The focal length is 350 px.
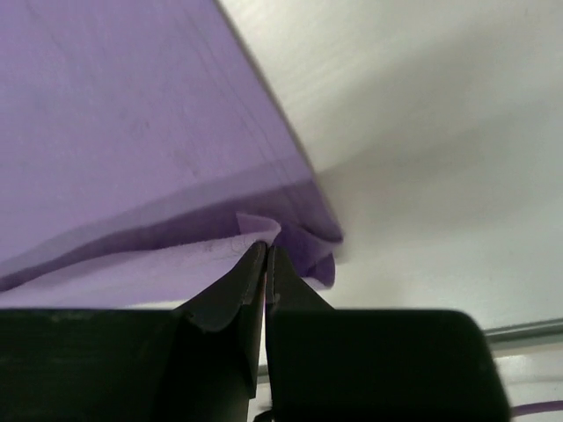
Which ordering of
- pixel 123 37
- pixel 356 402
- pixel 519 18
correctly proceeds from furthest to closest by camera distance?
pixel 123 37, pixel 519 18, pixel 356 402

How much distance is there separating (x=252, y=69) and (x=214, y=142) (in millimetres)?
48

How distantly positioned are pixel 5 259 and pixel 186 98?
253 mm

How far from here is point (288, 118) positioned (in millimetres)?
178

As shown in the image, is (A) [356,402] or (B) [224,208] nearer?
(A) [356,402]

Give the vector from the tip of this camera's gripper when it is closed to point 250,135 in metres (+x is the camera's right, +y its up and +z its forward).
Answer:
(-0.011, 0.060, 0.039)

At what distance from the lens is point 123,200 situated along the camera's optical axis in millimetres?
234

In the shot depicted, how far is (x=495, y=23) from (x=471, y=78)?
0.073 feet

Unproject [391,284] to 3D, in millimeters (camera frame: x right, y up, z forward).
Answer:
(79, -49, 249)

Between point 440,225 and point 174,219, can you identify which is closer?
point 440,225

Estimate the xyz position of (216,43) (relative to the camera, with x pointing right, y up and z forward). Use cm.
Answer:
(-3.0, 8.1, 16.0)

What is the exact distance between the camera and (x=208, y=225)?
0.780 feet

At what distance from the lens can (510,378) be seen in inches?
11.86

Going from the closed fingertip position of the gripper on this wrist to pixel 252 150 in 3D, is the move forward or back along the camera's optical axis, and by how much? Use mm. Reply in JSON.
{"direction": "forward", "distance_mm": 45}

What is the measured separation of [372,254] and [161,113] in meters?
0.157

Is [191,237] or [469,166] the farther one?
[191,237]

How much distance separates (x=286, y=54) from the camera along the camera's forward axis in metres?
0.158

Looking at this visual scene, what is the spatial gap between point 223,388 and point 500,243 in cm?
20.7

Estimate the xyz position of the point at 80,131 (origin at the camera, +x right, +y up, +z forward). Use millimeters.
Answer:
(-119, 50, 202)

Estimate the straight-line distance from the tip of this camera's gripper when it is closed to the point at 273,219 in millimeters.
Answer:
69

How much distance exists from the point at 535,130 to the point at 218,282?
166mm

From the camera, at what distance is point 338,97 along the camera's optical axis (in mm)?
168

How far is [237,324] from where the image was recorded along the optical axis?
0.072 m

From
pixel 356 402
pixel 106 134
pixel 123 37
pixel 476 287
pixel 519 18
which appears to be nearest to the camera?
pixel 356 402

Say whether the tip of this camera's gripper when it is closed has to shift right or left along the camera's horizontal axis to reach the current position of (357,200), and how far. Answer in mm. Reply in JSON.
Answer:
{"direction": "right", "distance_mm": 51}

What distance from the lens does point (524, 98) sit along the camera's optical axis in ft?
0.511

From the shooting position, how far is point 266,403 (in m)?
0.412
